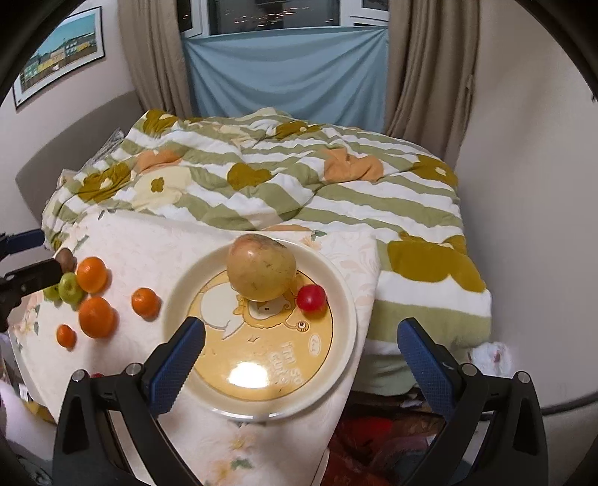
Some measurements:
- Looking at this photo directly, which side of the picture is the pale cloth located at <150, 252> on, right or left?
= left
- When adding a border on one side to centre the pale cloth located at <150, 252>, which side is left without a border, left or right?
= right
